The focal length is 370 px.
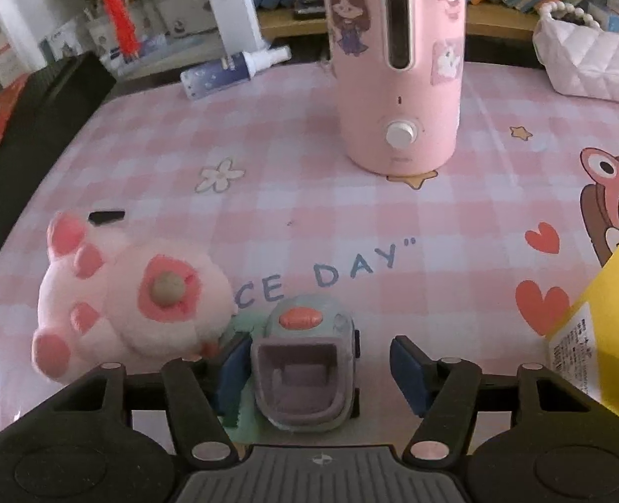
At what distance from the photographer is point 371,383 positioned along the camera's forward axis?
0.560 feet

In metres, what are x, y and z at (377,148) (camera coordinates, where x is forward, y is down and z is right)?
(0.234, -0.068, 0.044)

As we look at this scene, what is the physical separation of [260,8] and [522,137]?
353mm

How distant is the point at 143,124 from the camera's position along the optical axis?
1.185ft

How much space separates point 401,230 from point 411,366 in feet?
0.414

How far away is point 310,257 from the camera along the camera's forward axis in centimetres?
22.0

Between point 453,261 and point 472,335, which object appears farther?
point 453,261

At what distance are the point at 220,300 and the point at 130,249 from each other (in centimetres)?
4.9

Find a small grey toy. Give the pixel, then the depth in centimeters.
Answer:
[306, 367], 14.2 centimeters

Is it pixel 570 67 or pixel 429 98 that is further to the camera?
pixel 570 67

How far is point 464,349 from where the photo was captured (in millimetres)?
172

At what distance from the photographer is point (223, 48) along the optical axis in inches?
17.97

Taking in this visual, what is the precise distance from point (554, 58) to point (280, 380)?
37.7 centimetres

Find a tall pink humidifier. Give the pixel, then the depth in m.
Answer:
(400, 49), 0.168 m

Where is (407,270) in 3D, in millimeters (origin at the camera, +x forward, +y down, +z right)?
(205, 11, 55)

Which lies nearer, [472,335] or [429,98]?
[472,335]

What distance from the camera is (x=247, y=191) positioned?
0.867 feet

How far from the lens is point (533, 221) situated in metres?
0.210

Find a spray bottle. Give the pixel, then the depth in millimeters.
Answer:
(234, 66), 351 millimeters

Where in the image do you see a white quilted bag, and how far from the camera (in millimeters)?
[587,56], 249 millimeters

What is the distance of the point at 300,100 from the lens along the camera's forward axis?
32.8 centimetres
